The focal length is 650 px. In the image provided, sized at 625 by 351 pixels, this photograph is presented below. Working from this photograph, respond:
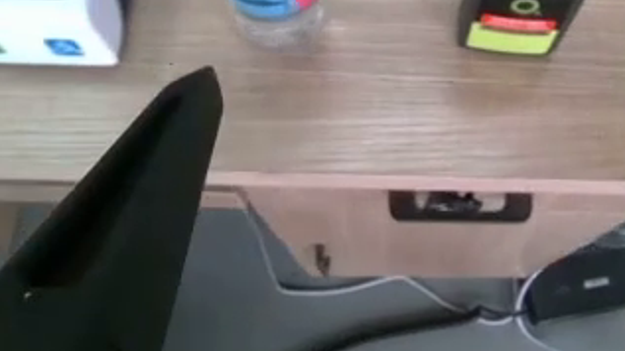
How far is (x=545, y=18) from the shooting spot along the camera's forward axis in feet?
1.138

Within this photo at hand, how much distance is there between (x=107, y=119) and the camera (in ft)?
1.324

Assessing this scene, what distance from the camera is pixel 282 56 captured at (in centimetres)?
39.9

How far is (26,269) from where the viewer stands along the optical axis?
0.092 m
